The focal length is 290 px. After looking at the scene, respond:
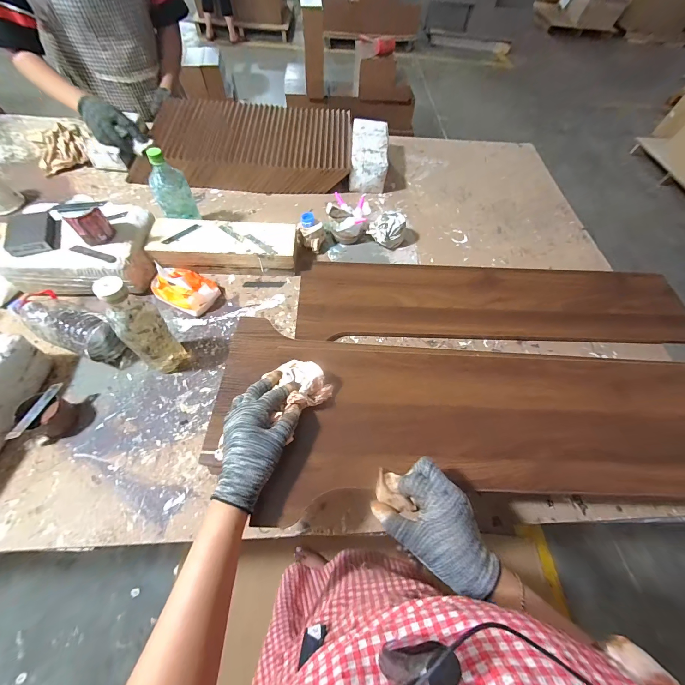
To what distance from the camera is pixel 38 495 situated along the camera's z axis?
0.460 metres

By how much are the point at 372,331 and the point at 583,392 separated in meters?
0.394

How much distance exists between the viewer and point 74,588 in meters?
1.007

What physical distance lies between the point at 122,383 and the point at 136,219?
38.4cm

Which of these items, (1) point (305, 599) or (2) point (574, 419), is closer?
(2) point (574, 419)

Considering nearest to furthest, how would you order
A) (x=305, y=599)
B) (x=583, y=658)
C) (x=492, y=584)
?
(x=583, y=658)
(x=492, y=584)
(x=305, y=599)

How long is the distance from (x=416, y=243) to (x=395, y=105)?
6.178 feet

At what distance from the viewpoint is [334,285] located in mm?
701

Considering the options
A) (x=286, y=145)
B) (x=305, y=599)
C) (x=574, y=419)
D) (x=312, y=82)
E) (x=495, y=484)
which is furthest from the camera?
(x=312, y=82)

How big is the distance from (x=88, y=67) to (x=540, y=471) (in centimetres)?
150.4

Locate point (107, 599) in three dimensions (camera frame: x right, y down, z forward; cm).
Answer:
(-80.7, 88.5, 101.3)

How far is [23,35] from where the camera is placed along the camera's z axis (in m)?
0.753

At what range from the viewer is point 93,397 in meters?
0.562

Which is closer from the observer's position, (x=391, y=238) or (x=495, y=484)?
(x=495, y=484)

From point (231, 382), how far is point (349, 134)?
86.5 centimetres

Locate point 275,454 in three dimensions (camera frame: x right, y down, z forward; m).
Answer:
(-0.084, 0.140, 0.366)

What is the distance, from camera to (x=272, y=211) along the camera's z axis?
2.853 ft

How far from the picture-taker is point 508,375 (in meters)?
0.507

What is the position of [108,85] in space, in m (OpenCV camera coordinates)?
(-0.722, -0.792, 0.908)

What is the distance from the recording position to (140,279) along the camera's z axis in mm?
661

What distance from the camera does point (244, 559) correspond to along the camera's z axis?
3.457ft

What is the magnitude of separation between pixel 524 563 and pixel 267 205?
158.4 cm

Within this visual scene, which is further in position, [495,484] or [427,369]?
[427,369]
